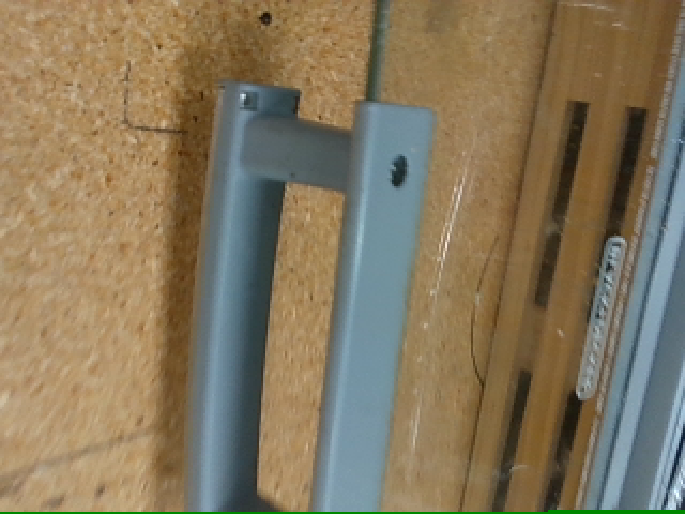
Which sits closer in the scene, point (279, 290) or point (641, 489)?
point (279, 290)

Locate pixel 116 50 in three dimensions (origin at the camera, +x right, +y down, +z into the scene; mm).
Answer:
(-55, -47, 154)

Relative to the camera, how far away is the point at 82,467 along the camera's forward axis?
6.78 inches

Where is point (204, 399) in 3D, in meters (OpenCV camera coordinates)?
(-0.038, 0.037, 0.167)

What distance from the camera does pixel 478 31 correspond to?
0.815ft

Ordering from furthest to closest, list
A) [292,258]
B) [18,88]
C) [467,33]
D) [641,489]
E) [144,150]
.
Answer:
[641,489] > [467,33] > [292,258] > [144,150] > [18,88]

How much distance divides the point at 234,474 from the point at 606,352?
5.99 inches

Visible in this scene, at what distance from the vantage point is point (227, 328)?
0.165m

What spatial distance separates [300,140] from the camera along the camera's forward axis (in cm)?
14.6

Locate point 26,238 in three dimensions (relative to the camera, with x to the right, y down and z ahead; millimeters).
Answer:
(-73, -3, 149)

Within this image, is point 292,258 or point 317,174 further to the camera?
point 292,258

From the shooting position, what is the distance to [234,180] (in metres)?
0.156

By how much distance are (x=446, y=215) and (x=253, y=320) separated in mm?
117

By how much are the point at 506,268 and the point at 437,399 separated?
2.67 inches

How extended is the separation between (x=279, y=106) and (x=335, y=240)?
0.232 ft

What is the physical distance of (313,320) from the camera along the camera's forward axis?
0.223 m

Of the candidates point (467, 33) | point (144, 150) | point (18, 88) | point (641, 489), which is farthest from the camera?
point (641, 489)

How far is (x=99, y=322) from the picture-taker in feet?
0.545

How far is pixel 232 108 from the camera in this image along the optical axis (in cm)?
15.2

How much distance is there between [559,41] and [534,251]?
90 millimetres

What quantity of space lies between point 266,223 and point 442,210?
11.1 cm

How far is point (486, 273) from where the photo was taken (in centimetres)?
29.5

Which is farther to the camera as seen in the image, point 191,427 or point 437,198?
point 437,198
